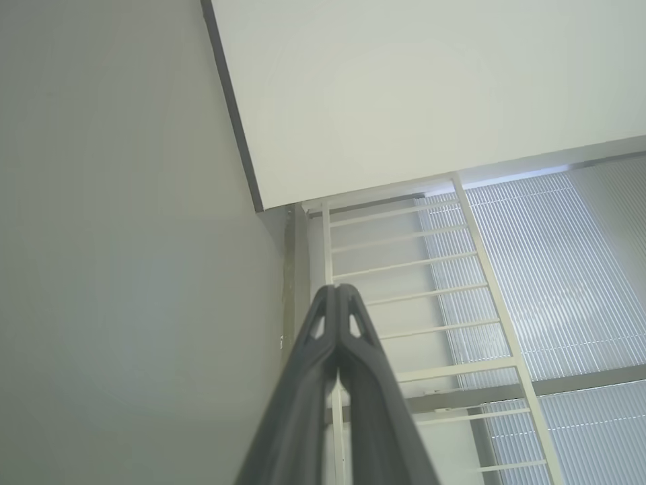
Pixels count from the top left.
1. Does the pale railing at (433,261) fall at a range of less than 3 m from the camera? True or false?
true
